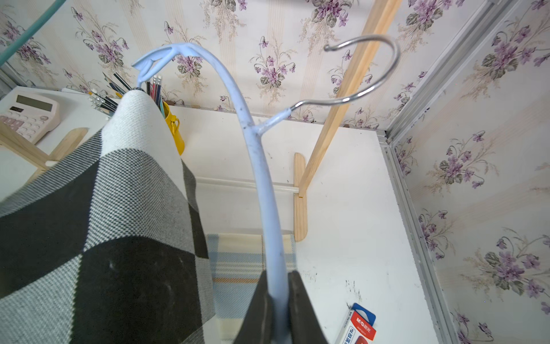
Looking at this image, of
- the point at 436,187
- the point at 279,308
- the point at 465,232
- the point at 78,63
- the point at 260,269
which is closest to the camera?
the point at 279,308

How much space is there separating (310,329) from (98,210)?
147 mm

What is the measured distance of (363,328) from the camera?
35.2 cm

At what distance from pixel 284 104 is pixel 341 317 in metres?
0.537

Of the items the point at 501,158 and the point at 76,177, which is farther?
the point at 501,158

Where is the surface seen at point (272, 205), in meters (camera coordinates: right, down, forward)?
(-0.002, 0.015, 0.092)

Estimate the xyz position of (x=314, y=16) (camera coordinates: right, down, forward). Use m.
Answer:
(0.087, -0.331, 0.443)

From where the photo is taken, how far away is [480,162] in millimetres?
415

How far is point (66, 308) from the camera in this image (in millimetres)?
101

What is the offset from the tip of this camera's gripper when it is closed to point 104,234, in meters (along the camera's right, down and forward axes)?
(-0.110, -0.013, 0.027)

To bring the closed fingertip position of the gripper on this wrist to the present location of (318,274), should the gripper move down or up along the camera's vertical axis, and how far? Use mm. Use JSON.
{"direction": "down", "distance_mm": 151}

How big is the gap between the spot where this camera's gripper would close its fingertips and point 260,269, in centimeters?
31.6

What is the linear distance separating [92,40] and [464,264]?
3.385ft

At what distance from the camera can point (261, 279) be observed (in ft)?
0.285

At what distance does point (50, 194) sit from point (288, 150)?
47.3cm

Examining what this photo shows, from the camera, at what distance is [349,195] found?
508mm

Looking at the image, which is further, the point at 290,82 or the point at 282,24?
the point at 290,82

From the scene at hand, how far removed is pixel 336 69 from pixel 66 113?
0.760 metres

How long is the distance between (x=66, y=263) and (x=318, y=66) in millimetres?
577

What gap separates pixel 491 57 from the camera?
0.411 meters

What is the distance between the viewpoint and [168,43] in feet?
1.638

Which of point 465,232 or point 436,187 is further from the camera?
point 436,187

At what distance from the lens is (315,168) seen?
37.0 cm

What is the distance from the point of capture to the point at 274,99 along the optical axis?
0.610 meters

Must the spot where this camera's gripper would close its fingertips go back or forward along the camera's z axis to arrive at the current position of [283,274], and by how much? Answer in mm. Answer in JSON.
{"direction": "back", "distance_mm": 19}

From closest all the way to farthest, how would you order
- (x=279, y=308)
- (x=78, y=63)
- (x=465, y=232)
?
1. (x=279, y=308)
2. (x=465, y=232)
3. (x=78, y=63)

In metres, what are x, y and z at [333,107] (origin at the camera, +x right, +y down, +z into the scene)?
(0.080, -0.084, 0.271)
